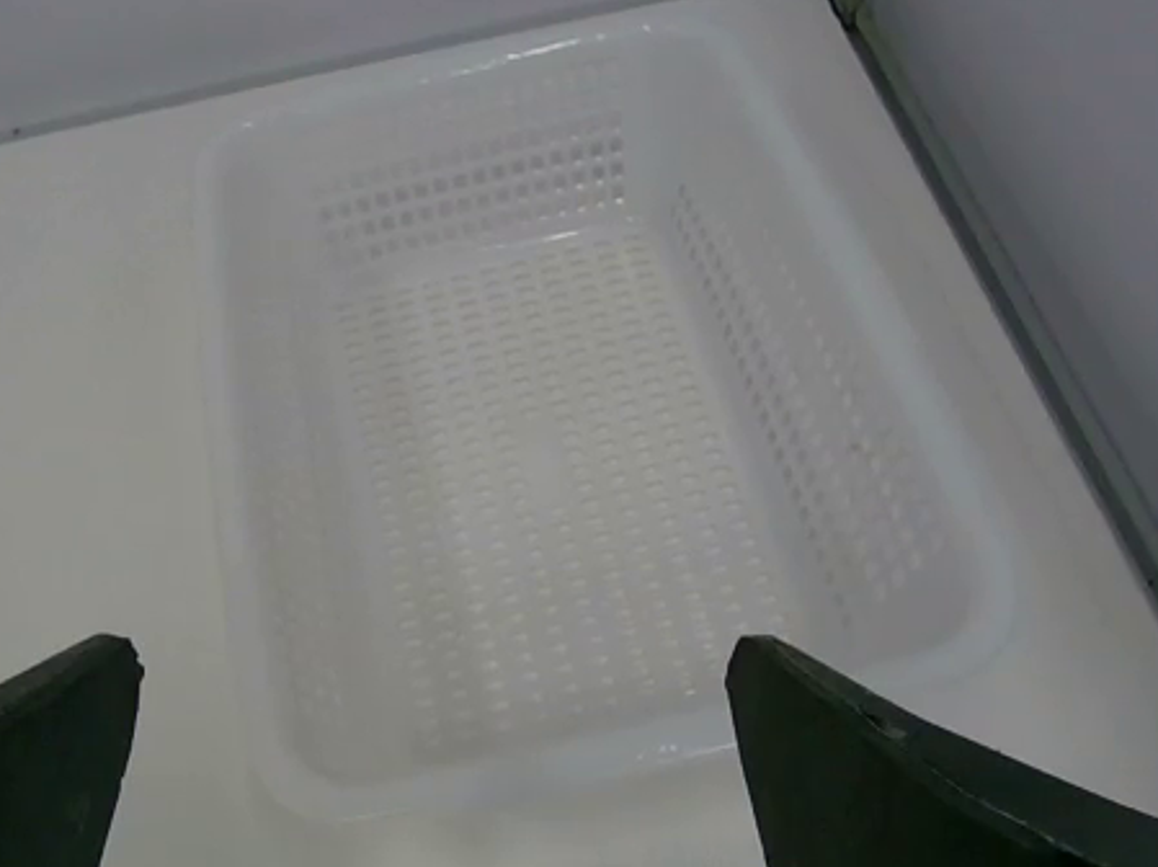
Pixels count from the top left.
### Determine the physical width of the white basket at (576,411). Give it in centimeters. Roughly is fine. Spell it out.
twenty-seven centimetres

